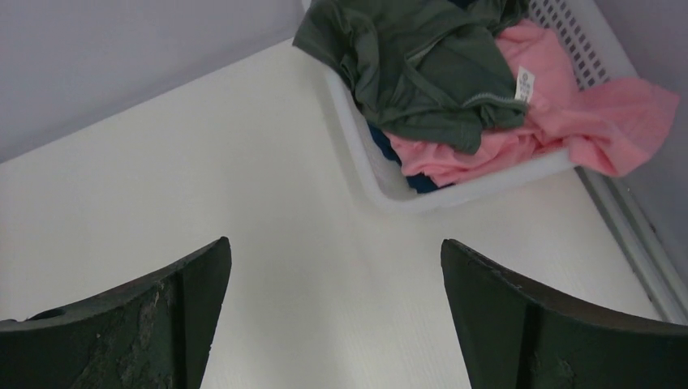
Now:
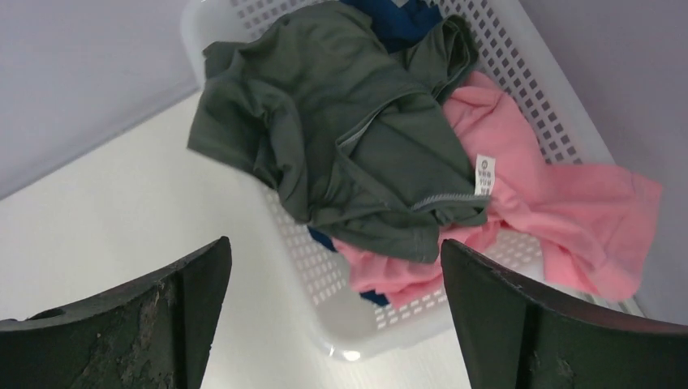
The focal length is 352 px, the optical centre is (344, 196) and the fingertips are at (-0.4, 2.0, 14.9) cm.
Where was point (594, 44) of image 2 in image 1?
out of view
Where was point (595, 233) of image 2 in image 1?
[616, 125]
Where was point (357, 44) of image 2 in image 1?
out of view
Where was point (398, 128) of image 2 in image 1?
[455, 50]
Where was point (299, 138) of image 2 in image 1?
[376, 51]
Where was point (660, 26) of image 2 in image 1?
out of view
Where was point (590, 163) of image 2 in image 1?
[616, 79]
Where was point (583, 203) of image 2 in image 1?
[607, 108]
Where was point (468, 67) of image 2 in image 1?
[519, 17]
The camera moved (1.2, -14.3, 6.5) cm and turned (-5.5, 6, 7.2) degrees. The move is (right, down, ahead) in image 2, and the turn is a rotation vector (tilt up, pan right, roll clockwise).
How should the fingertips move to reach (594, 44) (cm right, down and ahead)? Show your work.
Same point in image 1: out of view, so can't triangulate
Depth ≈ 26.1 cm
Right of the camera ≈ 18.8 cm
Down from the camera ≈ -11.5 cm
From the fingertips = (right, down, depth) − fingertips = (18.8, -11.5, 26.1) − (-0.4, 2.0, 14.9) = (19.2, -13.5, 11.2) cm
Between the fingers? no
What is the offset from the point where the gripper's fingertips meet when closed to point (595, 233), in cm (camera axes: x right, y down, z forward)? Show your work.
Same point in image 1: (616, 125)
Lens distortion: small
Corrected for the turn = (616, 125) rotated by (5.5, -6, -7.2) degrees = (556, 65)
Parallax in y = 65 − 233 = -168 px
Pixels from centre = 65 − 196 = -131 px
Depth = (focal length × move down − pixels from centre × move ahead) / parallax = (352 × (-14.3) − (-131) × 6.5) / (-168) = (-5033.6 − (-851.5)) / (-168) = -4182.1 / (-168) = 24.9 cm
Right of the camera ≈ 18.1 cm
Down from the camera ≈ 2.7 cm
From the fingertips = (right, down, depth) − fingertips = (18.1, 2.7, 24.9) − (-0.4, 2.0, 14.9) = (18.5, 0.7, 10.0) cm
Between the fingers? no
